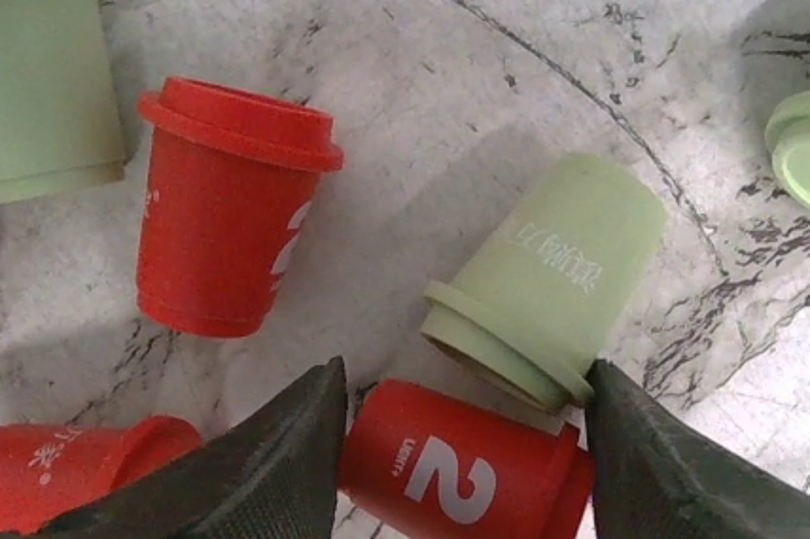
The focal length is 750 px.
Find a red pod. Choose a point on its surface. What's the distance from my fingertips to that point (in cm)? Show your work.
Where the fingertips would meet: pixel (449, 385), depth ≈ 14.9 cm
Red pod: pixel (493, 490), depth ≈ 12.5 cm
Forward = object depth - fingertip depth = 12.5 - 14.9 = -2.4 cm
Right of the fingertips ≈ 0.8 cm
Down from the fingertips ≈ 1.5 cm
Total distance = √(forward² + right² + down²) = √((-2.4)² + 0.8² + 1.5²) = 2.9 cm
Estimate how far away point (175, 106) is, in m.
0.122
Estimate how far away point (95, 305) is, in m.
0.157
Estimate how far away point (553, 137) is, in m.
0.155
